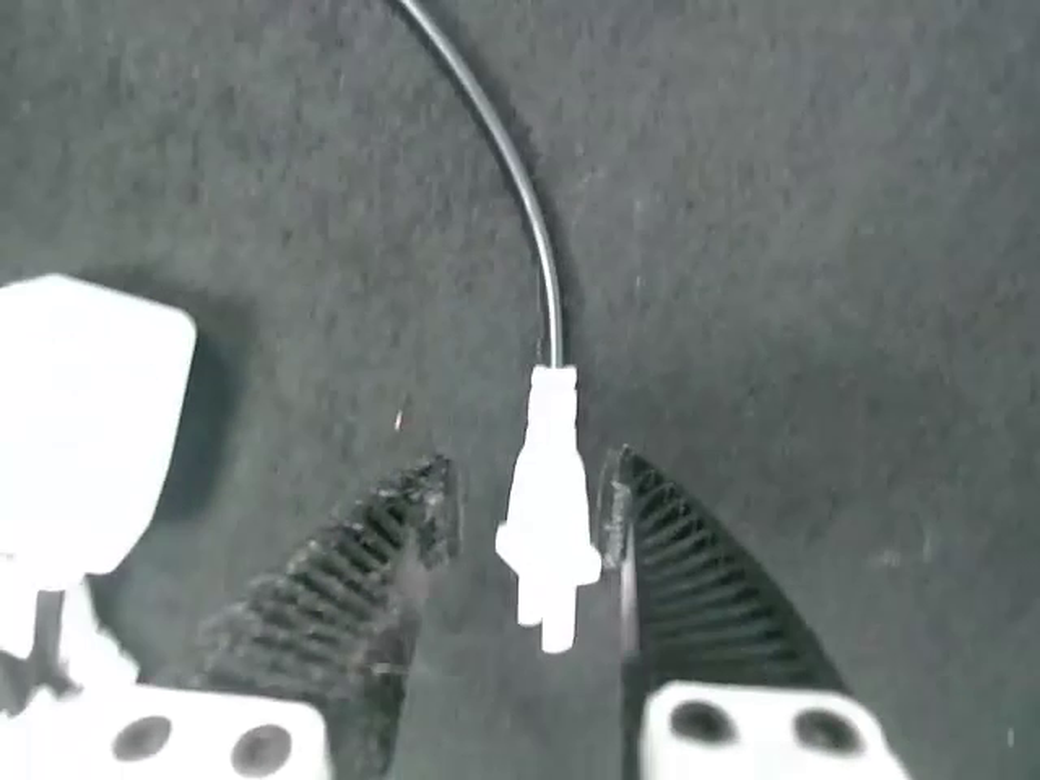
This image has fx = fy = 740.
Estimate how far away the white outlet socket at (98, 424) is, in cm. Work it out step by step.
Real size ≈ 5.2 cm
Endpoints: (98, 286), (98, 574)
Size in pixels = 574 − 286 = 288 px
Distance from the camera = focal length × real size / size in pixels = 740 × 5.2 / 288 = 13.4 cm
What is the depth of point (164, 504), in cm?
15.0
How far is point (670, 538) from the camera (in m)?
0.108
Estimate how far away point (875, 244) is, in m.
0.132
